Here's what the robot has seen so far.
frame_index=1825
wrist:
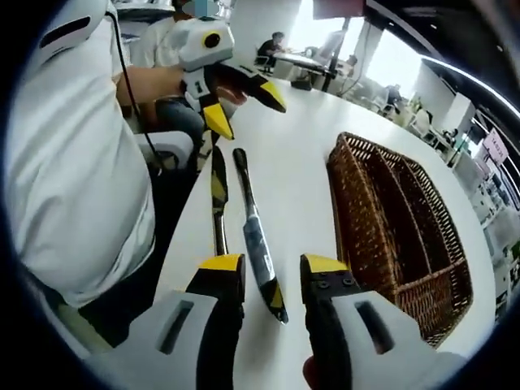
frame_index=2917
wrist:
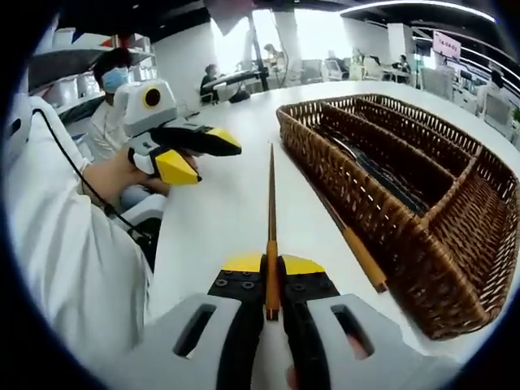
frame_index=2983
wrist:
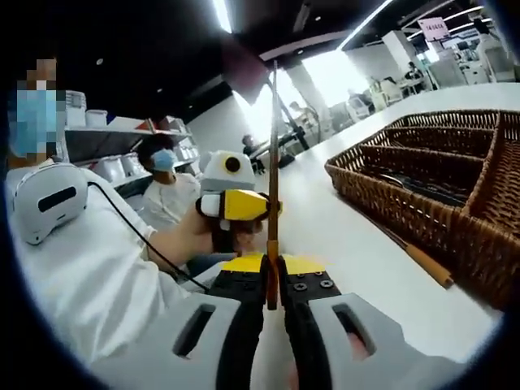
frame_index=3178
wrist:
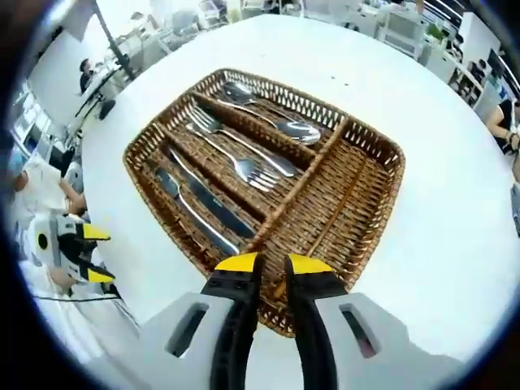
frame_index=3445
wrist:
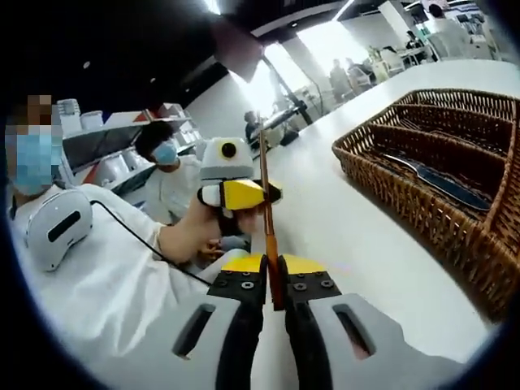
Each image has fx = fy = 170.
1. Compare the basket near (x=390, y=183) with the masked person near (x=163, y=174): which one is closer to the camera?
the basket
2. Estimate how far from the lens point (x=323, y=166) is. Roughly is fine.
0.34 m
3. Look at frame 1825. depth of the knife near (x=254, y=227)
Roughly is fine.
0.17 m
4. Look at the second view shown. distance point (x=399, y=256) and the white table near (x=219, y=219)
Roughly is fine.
0.16 m
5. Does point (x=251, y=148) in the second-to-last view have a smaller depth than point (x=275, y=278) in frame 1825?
no
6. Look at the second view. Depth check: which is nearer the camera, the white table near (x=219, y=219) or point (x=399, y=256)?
point (x=399, y=256)
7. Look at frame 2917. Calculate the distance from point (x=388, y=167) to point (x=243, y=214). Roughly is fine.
0.17 m
